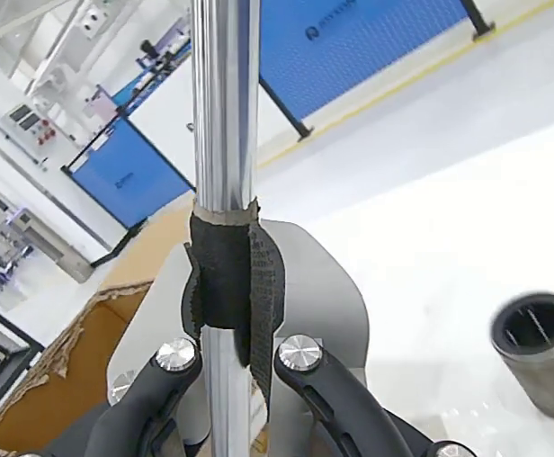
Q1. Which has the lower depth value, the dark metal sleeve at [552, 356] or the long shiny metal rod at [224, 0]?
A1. the long shiny metal rod

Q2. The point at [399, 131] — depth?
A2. 2513 millimetres

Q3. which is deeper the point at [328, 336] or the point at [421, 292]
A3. the point at [421, 292]

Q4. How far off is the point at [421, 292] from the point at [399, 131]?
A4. 2238 millimetres

